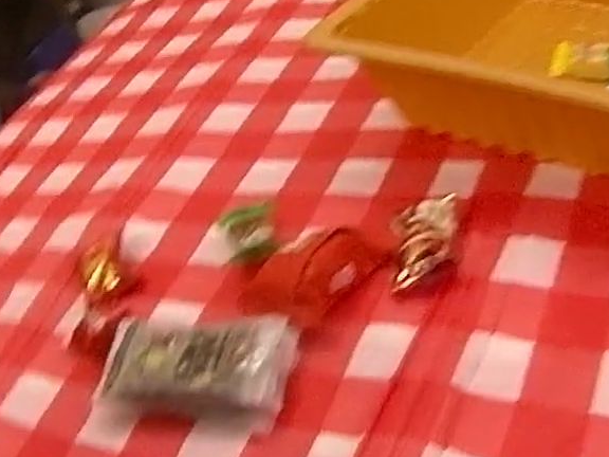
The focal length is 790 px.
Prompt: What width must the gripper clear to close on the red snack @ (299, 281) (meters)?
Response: 0.031 meters

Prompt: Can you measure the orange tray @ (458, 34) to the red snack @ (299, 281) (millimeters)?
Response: 210 millimeters

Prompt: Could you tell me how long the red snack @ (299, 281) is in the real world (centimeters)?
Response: 5.5 centimeters

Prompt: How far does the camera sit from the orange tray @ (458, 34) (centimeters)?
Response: 43.9 centimeters

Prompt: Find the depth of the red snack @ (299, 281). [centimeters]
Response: 33.0 centimeters

